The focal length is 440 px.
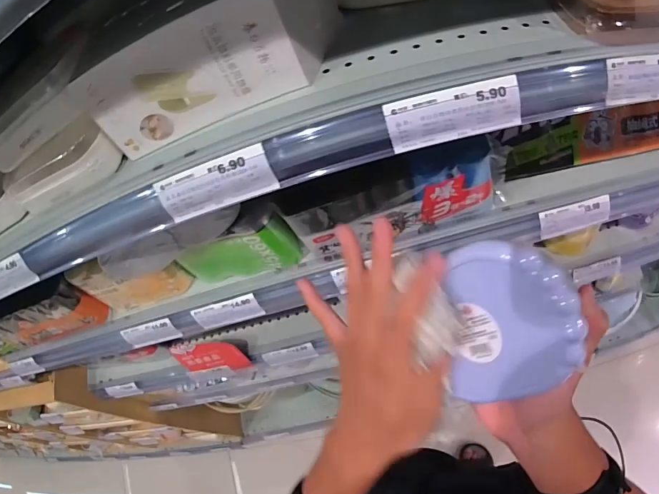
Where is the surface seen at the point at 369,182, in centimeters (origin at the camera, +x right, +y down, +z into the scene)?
(3.6, -5.8, 39.4)

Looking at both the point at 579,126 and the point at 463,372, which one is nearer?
the point at 463,372

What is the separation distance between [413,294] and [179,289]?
1.242 ft

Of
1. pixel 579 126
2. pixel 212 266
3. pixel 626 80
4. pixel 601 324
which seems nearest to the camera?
pixel 601 324

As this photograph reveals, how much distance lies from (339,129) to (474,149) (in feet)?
0.51

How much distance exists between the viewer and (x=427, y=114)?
0.27m

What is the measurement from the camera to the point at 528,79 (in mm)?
253

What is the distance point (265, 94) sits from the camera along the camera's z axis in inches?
11.73

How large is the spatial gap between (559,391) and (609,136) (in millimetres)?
338

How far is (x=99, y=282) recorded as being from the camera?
1.591 feet

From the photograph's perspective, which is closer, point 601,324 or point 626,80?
point 601,324

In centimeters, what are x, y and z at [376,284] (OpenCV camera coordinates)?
(2.8, 2.2, 25.8)

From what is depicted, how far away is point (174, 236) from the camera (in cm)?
40.2

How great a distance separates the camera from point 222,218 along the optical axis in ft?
1.36

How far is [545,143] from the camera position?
43.2 cm

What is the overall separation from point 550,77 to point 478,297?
157mm

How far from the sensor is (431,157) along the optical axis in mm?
383

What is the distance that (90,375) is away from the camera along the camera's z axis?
81.6 centimetres

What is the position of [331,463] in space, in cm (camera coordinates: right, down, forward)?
(-0.3, 15.3, 28.7)

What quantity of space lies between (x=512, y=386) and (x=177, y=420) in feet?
3.74

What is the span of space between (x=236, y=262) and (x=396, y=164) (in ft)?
0.78

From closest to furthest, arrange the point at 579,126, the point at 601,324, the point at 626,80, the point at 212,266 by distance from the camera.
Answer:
the point at 601,324 → the point at 626,80 → the point at 579,126 → the point at 212,266
